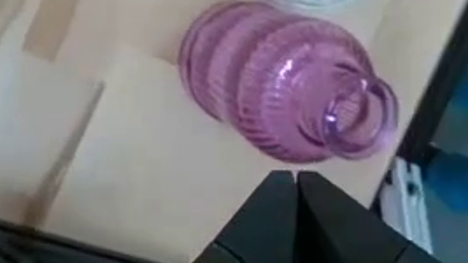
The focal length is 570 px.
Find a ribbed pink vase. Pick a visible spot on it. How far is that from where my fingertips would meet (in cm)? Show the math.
Where the fingertips would meet: pixel (301, 197), depth: about 11.0 cm
Ribbed pink vase: pixel (283, 81), depth: about 21.0 cm
Forward = object depth - fingertip depth = 21.0 - 11.0 = 10.0 cm
Right of the fingertips: about 0.2 cm
Down from the fingertips: about -2.5 cm
Total distance = sqrt(forward^2 + right^2 + down^2) = sqrt(10.0^2 + 0.2^2 + (-2.5)^2) = 10.3 cm
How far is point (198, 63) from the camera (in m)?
0.272
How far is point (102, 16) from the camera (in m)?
0.280
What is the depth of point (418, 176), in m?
0.371
